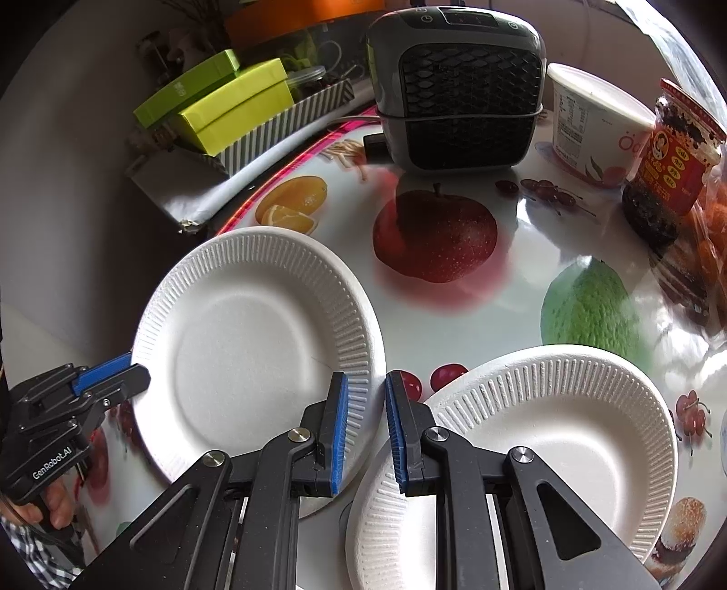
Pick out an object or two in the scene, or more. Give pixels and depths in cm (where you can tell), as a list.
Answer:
- grey heater (458,87): 11.9 cm
- red-labelled jar (672,159)
- white paper plate (246,345): 15.4 cm
- yogurt tub (586,122)

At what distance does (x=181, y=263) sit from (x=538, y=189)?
0.895ft

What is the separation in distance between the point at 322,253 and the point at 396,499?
0.414ft

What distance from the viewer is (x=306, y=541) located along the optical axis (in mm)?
104

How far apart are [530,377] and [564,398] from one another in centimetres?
2.2

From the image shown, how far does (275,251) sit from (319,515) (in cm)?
14.8

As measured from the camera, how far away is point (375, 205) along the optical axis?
195 mm

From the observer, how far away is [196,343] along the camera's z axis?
6.31 inches

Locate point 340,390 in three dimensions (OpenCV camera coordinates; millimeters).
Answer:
(-9, 31, 102)

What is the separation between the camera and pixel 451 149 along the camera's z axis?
0.164 metres

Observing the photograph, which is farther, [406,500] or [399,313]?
[399,313]

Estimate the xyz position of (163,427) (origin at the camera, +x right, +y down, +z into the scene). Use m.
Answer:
(-0.129, 0.077, 0.135)

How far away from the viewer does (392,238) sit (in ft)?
0.582

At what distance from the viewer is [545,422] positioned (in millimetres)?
102

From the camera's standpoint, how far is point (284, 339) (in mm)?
151

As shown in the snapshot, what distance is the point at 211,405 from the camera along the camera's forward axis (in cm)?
14.4

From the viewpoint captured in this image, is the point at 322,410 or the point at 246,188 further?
the point at 246,188

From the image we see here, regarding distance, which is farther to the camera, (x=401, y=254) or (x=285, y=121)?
(x=285, y=121)
